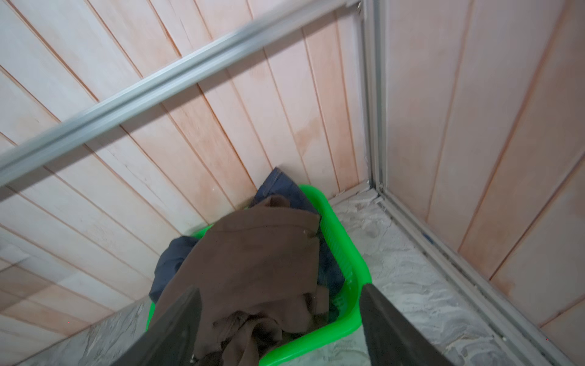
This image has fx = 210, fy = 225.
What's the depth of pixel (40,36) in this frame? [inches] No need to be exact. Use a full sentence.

The camera sees pixel (40,36) at a depth of 10 in.

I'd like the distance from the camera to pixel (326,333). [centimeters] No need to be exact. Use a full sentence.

The depth of pixel (326,333) is 26 cm.

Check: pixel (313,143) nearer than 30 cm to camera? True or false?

False.

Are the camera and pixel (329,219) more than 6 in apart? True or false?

True.

